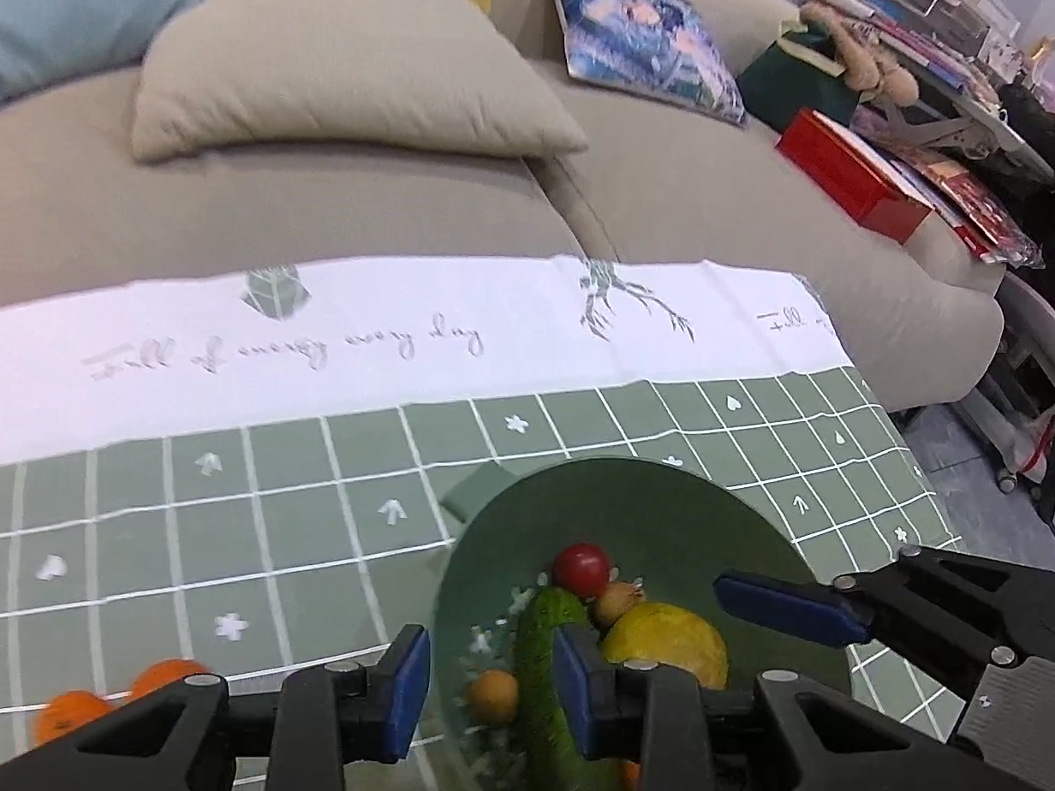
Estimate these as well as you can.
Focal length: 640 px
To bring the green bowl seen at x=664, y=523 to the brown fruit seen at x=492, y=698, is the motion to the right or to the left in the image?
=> Left.
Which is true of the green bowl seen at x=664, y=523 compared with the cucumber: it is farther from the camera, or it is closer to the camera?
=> Farther.
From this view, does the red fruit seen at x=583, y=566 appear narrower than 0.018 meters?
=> Nope.
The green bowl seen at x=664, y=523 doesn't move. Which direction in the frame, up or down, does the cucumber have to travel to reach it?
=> Up.
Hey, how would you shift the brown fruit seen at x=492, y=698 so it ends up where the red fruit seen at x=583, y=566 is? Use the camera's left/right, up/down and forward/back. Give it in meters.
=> Right: 0.044 meters, up: 0.054 meters, forward: 0.039 meters.
